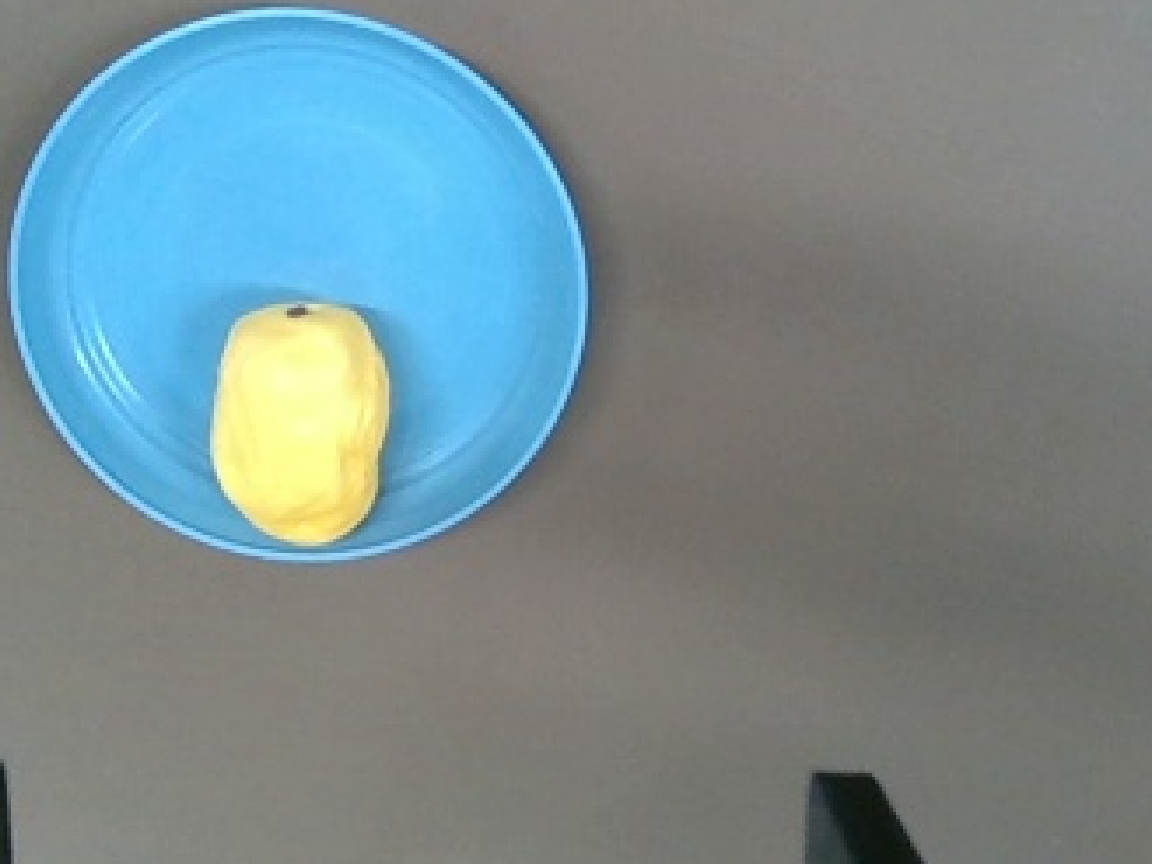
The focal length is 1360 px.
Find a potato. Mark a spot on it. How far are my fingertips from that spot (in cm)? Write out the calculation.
Where the fingertips would meet: at (420, 795), depth ≈ 16.4 cm
Potato: at (302, 425), depth ≈ 44.8 cm
Ahead = object depth − fingertip depth = 44.8 − 16.4 = 28.4 cm
Right of the fingertips ≈ -5.7 cm
Down from the fingertips ≈ -1.9 cm
Distance = √(ahead² + right² + down²) = √(28.4² + (-5.7)² + (-1.9)²) = 29.0 cm
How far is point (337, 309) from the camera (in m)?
0.461
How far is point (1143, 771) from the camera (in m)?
0.543
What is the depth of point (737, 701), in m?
0.535
